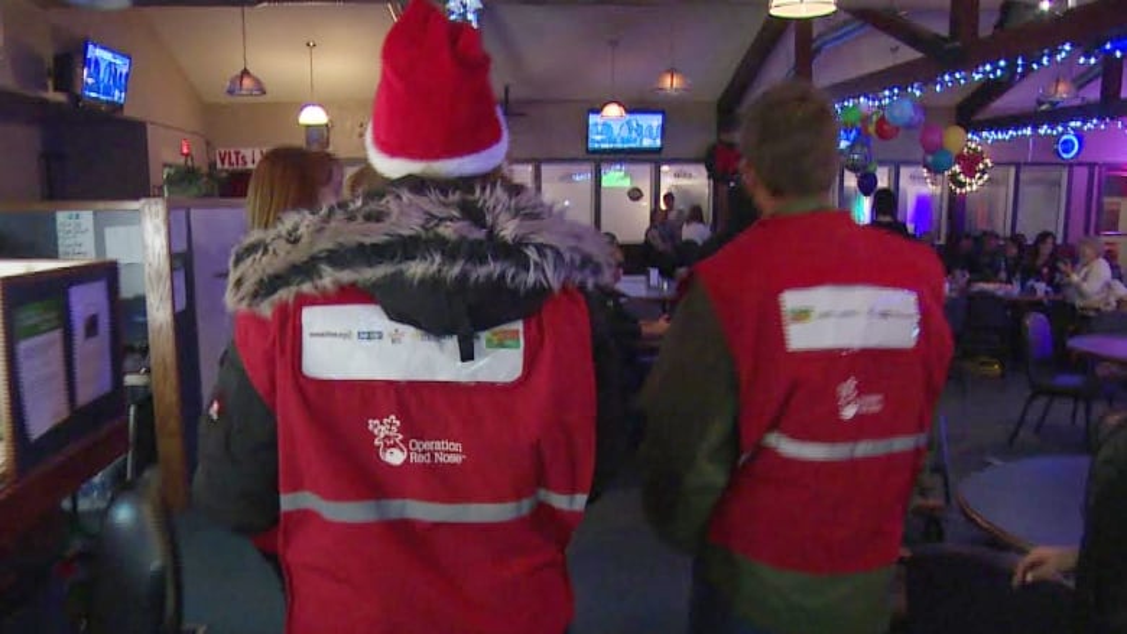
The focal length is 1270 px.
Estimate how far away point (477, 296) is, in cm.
178.0
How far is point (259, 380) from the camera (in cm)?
183.3
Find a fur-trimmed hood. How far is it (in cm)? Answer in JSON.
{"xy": [424, 250], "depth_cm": 177.8}
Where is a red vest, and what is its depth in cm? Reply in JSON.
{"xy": [827, 389], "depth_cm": 212.5}
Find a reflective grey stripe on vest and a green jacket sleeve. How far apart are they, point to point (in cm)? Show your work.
Reflective grey stripe on vest: at (425, 509), depth ~ 183.8 cm
Green jacket sleeve: at (688, 423), depth ~ 215.1 cm
Offset across the image ~ 42.3 cm
Depth offset = 215.1 - 183.8 = 31.3 cm
Distance = sqrt(offset across the image**2 + depth offset**2) = sqrt(42.3**2 + 31.3**2) = 52.6 cm
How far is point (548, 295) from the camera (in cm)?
182.0
